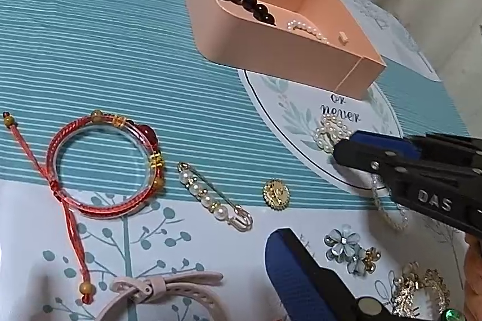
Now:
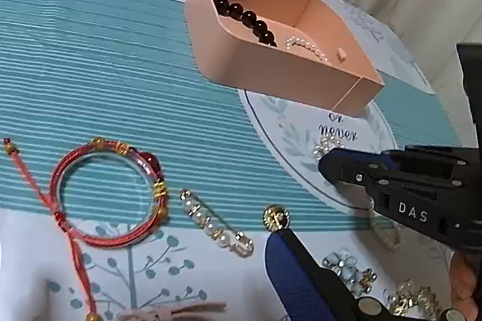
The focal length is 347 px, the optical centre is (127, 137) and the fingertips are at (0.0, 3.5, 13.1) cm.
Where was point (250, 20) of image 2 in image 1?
[250, 4]
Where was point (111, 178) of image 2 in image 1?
[108, 150]
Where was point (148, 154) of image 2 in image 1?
[145, 126]
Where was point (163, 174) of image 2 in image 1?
[159, 146]
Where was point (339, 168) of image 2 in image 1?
[353, 156]
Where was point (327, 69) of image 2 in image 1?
[327, 49]
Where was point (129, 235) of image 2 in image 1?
[124, 205]
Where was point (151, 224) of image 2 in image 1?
[147, 195]
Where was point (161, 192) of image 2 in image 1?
[157, 164]
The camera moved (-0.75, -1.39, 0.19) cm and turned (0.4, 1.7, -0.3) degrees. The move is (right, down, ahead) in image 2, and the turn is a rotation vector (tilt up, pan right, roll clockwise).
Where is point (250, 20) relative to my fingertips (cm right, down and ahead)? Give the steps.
Match in image 1: (250, 4)
Lens distortion: too large to triangulate
Estimated depth ≈ 31.7 cm
Right of the camera ≈ 12.2 cm
Down from the camera ≈ -11.7 cm
From the fingertips = (right, down, depth) - fingertips = (12.2, -11.7, 31.7) - (0.0, 3.5, 13.1) = (12.2, -15.2, 18.6) cm
Would the fingertips close on that exact spot? no
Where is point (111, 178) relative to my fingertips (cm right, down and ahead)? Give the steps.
Match in image 1: (108, 150)
Lens distortion: small
Corrected for the turn = (108, 150) rotated by (-0.4, -1.7, 0.3) degrees = (98, 152)
Parallax in y = 152 - 178 = -26 px
Pixels from centre = 152 - 137 = 15 px
Depth = (focal length * move down - pixels from centre * move ahead) / parallax = (347 * (-1.39) - 15 * 0.19) / (-26) = (-482.33 - 2.85) / (-26) = -485.18 / (-26) = 18.7 cm
Right of the camera = (x - centre x) * depth / focal length = (111 - 127) * 18.7 / 347 = -0.9 cm
Down from the camera = (y - centre y) * depth / focal length = (178 - 137) * 18.7 / 347 = 2.2 cm
From the fingertips = (right, down, depth) - fingertips = (-0.9, 2.2, 18.7) - (0.0, 3.5, 13.1) = (-0.9, -1.3, 5.6) cm
Would the fingertips close on that exact spot? no
